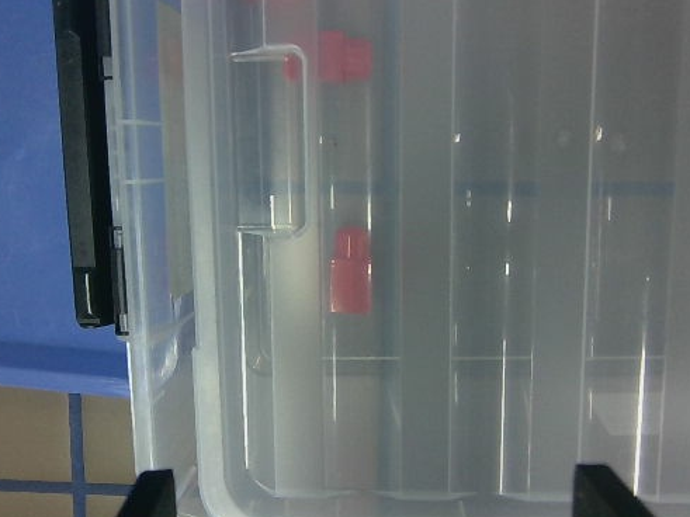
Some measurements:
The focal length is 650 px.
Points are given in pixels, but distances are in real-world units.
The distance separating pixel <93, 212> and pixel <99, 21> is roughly 9 cm.
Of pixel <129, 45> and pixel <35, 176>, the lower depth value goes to pixel <129, 45>.
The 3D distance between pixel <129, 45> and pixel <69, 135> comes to 6 cm.
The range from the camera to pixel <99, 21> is 30 cm.
